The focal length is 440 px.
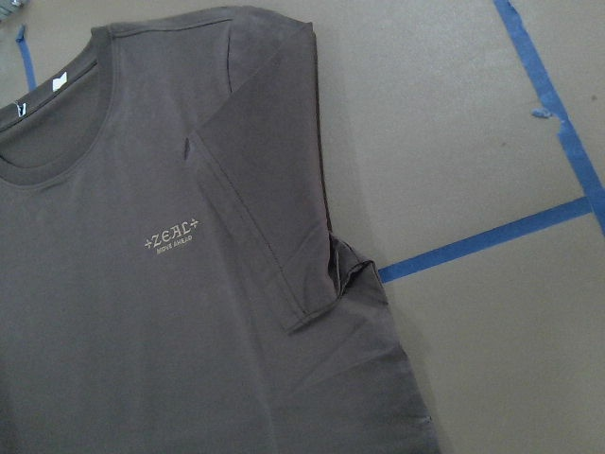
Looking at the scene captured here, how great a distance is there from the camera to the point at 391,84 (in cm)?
30.1

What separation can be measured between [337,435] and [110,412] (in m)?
0.194

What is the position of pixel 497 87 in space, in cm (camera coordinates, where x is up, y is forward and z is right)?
(8.7, 27.6, 12.3)

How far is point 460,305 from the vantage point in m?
0.272

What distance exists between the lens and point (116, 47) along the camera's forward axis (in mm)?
393

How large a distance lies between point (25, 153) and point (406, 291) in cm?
38.2

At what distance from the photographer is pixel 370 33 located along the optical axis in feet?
1.017

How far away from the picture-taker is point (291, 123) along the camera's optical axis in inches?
12.73

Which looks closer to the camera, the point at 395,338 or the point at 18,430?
the point at 395,338

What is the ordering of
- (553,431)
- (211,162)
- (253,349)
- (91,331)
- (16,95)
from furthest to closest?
1. (16,95)
2. (91,331)
3. (211,162)
4. (253,349)
5. (553,431)

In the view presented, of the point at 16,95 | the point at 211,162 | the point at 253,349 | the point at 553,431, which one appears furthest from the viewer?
the point at 16,95

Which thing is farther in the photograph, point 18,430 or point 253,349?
point 18,430

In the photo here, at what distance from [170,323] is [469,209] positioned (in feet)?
0.778

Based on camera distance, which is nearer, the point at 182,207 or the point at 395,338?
the point at 395,338

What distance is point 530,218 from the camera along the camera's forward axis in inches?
10.33

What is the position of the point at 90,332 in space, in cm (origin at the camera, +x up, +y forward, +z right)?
(-9.1, 37.3, -18.2)

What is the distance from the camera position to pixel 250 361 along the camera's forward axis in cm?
31.7

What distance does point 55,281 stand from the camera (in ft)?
1.290

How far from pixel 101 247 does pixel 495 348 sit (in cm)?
31.7

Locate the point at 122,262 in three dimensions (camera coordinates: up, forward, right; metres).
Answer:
(-0.031, 0.368, -0.152)

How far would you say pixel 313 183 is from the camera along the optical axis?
0.311 meters

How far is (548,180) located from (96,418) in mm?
383

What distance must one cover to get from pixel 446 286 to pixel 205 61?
0.256 metres
